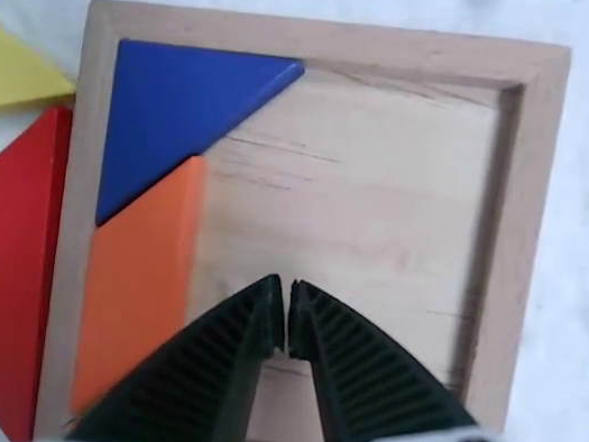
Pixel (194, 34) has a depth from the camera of 5.5in.
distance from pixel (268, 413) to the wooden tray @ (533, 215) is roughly 3.4in
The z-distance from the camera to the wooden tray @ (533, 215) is 5.0in.
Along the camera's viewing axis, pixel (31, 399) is 5.7in out.
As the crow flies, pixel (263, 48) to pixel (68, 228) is 2.8in.
